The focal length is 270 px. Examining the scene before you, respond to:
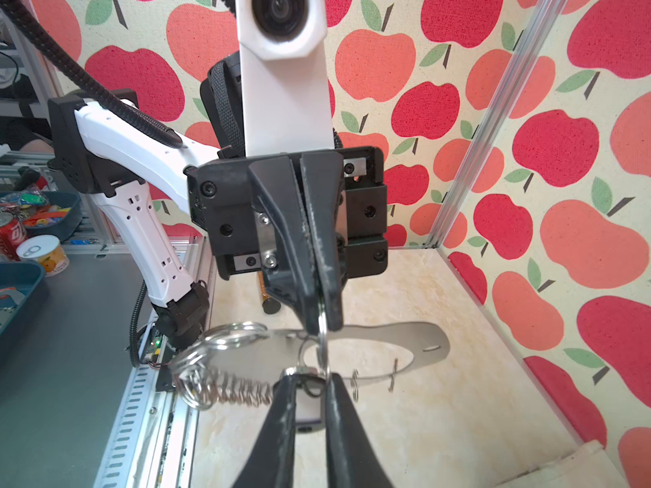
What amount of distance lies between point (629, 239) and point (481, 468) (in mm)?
463

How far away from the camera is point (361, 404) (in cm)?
54.6

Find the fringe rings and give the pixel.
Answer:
[227,393]

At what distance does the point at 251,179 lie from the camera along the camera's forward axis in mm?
121

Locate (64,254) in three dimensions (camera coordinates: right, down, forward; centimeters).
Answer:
(-65.0, 2.4, 64.3)

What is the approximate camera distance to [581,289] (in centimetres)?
59.3

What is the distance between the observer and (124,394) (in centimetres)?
48.0

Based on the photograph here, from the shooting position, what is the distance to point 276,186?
0.367ft

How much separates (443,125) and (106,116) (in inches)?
29.43

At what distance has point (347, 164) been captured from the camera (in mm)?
155

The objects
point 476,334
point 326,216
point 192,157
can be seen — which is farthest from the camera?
point 476,334

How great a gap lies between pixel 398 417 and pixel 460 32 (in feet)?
2.54

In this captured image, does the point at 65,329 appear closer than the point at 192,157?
No

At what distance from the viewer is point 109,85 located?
534 millimetres

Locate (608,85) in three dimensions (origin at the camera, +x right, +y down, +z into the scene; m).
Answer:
(0.534, -0.283, 0.539)

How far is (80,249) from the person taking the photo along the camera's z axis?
2.276ft

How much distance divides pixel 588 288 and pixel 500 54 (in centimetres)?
52.7

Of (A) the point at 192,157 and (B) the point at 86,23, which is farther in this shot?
(B) the point at 86,23
